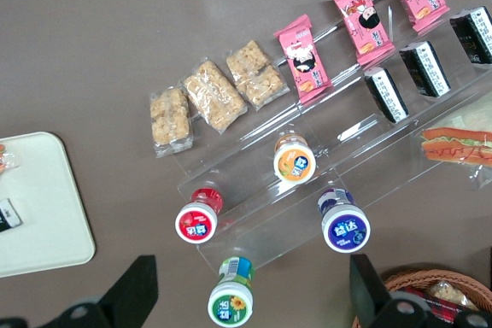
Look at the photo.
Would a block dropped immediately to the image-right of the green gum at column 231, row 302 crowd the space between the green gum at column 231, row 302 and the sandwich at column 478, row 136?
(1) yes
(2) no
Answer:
(1)
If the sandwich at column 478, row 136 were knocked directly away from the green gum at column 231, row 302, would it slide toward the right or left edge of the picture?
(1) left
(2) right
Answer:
(2)
